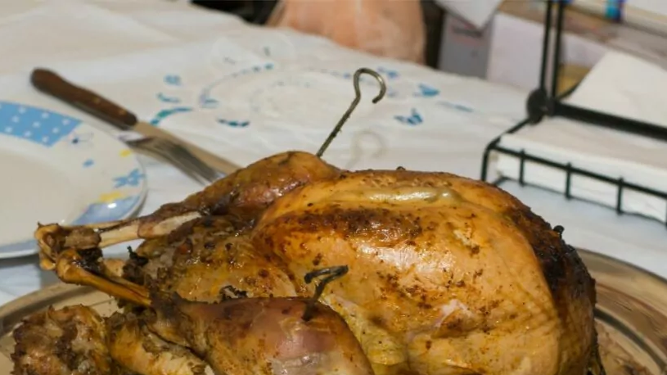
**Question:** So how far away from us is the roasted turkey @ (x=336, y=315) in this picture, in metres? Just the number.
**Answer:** 0.962

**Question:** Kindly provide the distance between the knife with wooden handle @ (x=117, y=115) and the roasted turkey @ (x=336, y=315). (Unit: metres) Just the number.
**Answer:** 0.537

